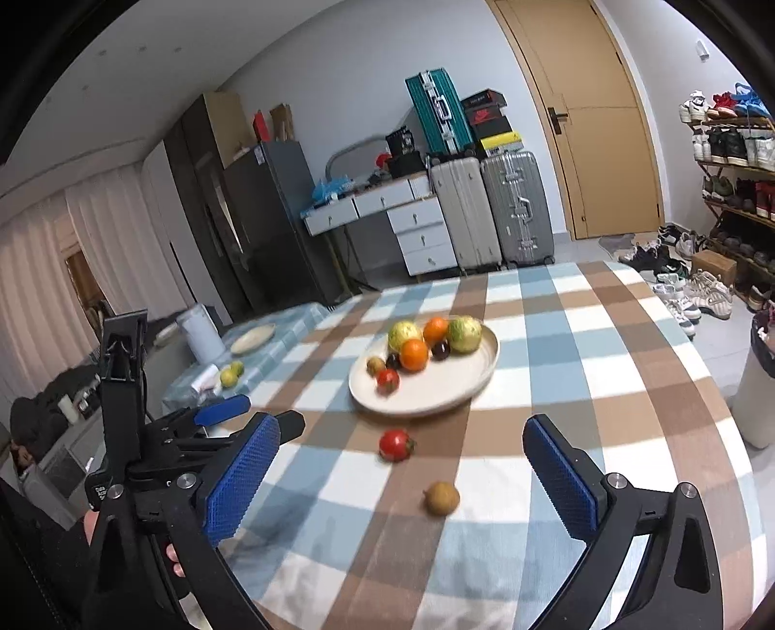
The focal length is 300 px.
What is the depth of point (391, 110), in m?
1.807
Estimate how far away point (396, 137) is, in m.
1.577
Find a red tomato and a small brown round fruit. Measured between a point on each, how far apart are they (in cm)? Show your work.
Red tomato: pixel (396, 445), depth ≈ 26.3 cm
Small brown round fruit: pixel (442, 497), depth ≈ 19.7 cm
Gap in the image plane ≈ 4.0 cm
Depth gap = 26.3 - 19.7 = 6.6 cm
Total distance = √(gap in the image plane² + depth gap²) = √(4.0² + 6.6²) = 7.7 cm
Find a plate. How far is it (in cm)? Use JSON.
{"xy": [256, 335], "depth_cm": 103.1}
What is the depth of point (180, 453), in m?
0.133
